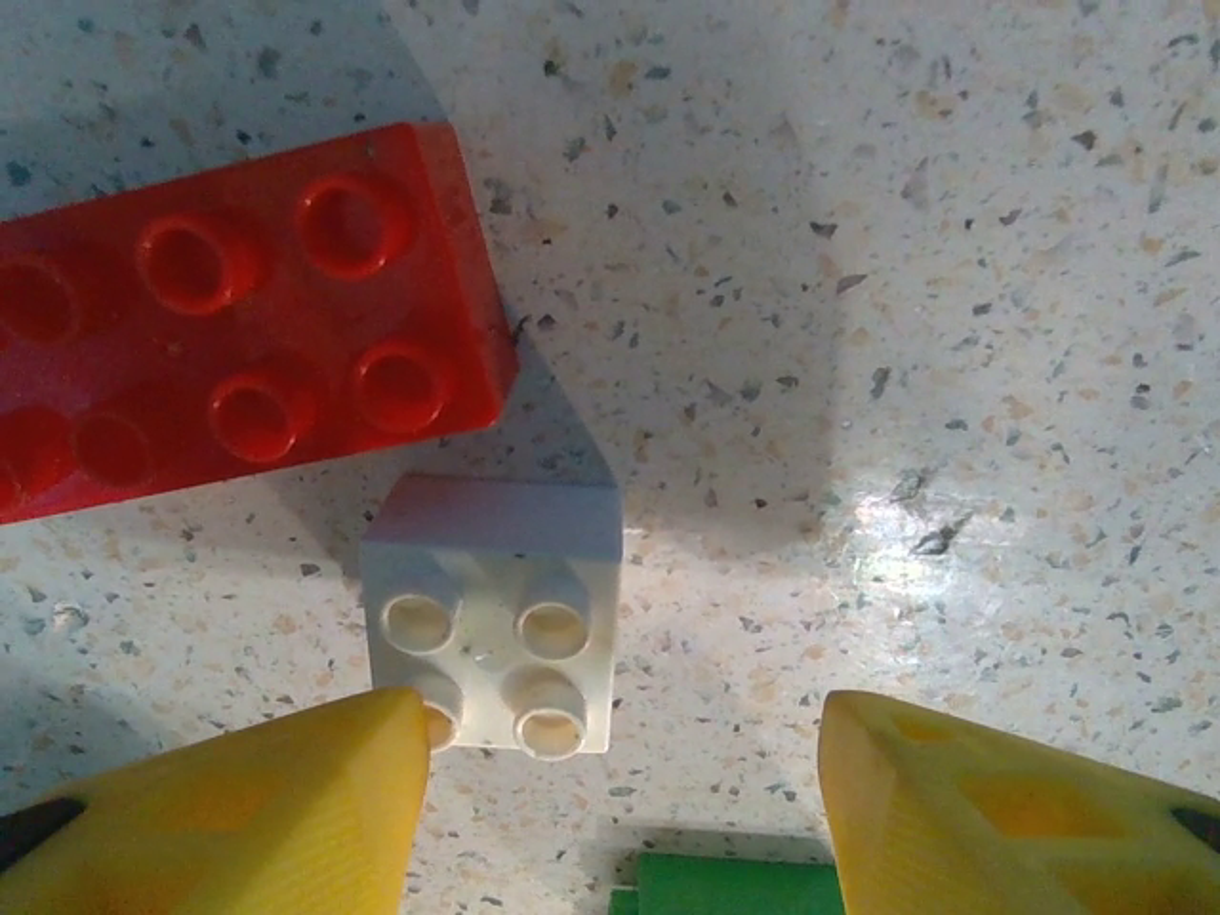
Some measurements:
the small white lego at 496,639 span across - 31 mm.
estimated depth of the red lego at 229,315 - 76 mm.
